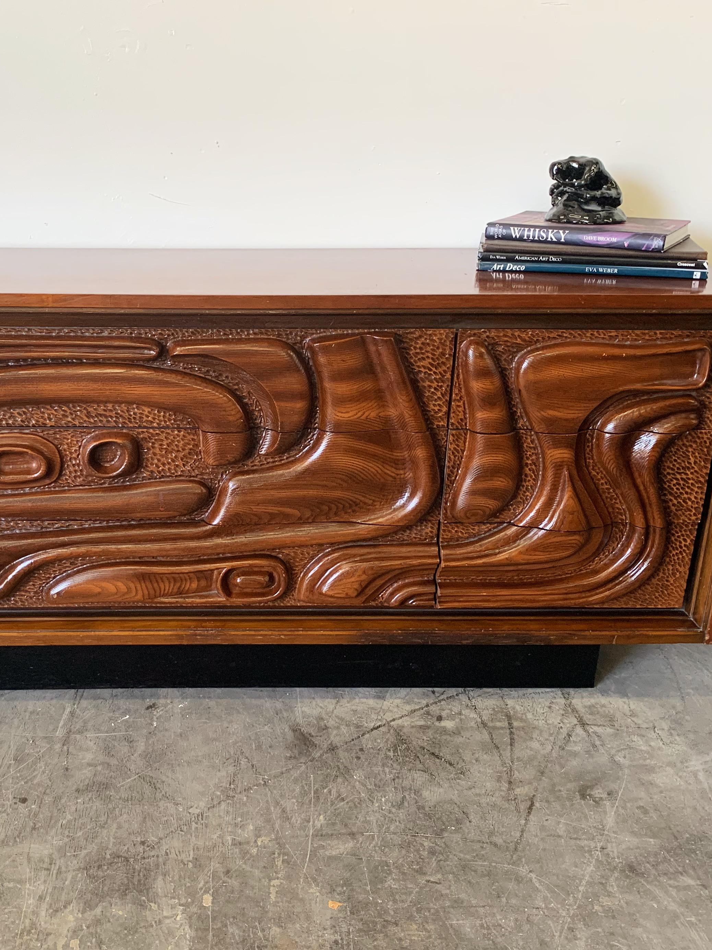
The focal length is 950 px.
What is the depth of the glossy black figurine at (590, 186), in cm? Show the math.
Edge pixels: (545, 216), (626, 216)
Real span: about 15.6 cm
Apparent span = 626 - 545 = 81 px
Distance = focal length * real span / apparent span = 950 * 15.6 / 81 = 183.0 cm
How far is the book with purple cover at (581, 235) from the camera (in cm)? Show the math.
Edge pixels: (485, 226), (688, 237)
Real span: about 37.2 cm
Apparent span = sqrt((688 - 485)^2 + (237 - 226)^2) = 203 px
Distance = focal length * real span / apparent span = 950 * 37.2 / 203 = 174.1 cm
